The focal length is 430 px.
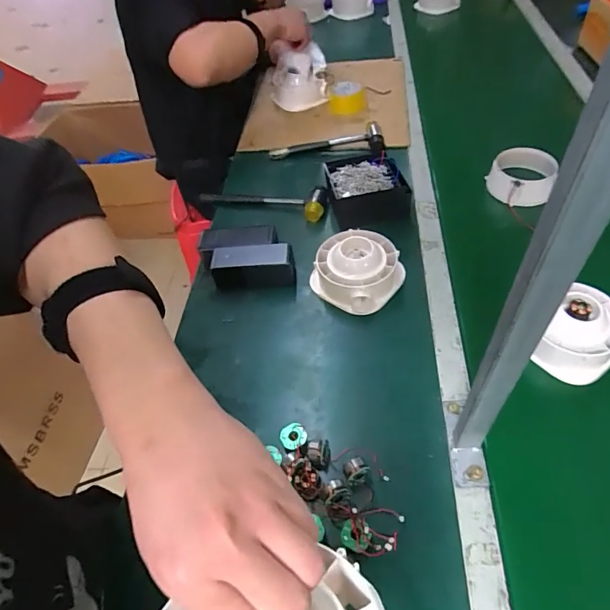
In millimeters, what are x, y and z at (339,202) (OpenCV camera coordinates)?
(66, -184, 768)

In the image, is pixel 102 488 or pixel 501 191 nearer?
pixel 102 488

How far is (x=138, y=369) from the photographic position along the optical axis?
0.248 metres

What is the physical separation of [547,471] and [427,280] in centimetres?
32.4

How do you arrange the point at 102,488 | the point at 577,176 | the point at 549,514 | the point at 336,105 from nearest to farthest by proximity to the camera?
the point at 577,176 < the point at 549,514 < the point at 102,488 < the point at 336,105

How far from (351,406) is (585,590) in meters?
0.344

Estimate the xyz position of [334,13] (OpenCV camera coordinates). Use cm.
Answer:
(10.8, -101.6, 149.8)

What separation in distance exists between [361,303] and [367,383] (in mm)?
135

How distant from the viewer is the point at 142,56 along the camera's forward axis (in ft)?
3.238

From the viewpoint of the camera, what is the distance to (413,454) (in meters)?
0.521

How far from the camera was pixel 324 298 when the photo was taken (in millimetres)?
697

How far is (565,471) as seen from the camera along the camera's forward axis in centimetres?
51.6

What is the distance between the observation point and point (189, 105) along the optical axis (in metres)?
1.091

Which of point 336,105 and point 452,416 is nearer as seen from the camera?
point 452,416

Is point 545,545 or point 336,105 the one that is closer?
point 545,545

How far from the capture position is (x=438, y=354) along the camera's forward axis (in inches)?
23.71

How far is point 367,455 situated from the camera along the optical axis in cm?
52.6

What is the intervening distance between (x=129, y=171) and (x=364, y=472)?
1484mm

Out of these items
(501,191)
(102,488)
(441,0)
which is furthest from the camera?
(441,0)

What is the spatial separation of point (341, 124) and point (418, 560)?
0.936 meters

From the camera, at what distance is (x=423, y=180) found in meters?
0.831

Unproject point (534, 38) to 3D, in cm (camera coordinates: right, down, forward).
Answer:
(68.5, -79.3, 121.8)

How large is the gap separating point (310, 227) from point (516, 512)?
22.63 inches
